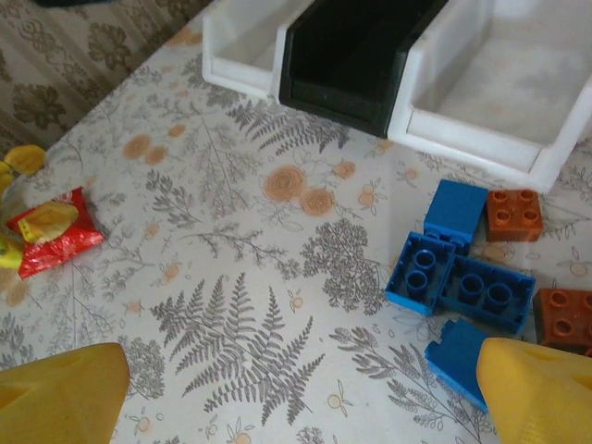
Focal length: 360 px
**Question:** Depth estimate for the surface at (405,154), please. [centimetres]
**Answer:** 31.4 cm

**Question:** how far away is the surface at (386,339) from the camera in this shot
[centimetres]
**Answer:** 24.3 cm

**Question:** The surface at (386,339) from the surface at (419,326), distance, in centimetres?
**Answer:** 2.4 cm

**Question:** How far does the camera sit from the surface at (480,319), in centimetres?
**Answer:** 22.4 cm

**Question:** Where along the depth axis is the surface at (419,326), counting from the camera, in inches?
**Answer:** 9.5 in

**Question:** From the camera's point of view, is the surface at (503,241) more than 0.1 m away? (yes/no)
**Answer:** yes

